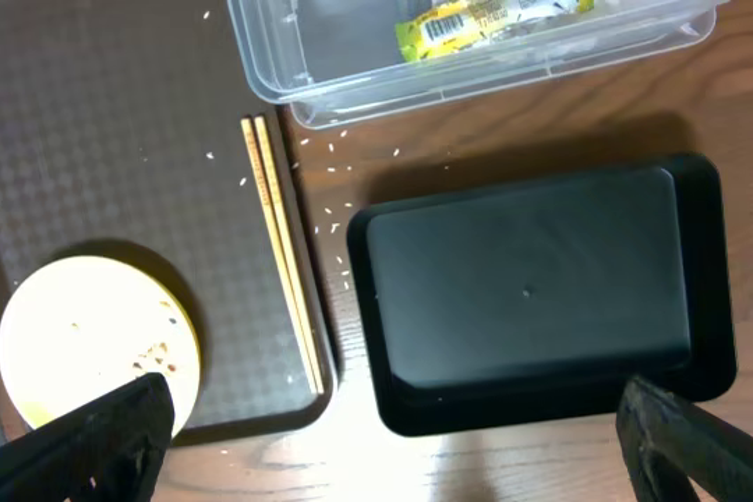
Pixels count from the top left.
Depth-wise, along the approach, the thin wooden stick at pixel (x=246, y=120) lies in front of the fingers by 308 millimetres.
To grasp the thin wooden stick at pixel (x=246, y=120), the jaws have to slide left.
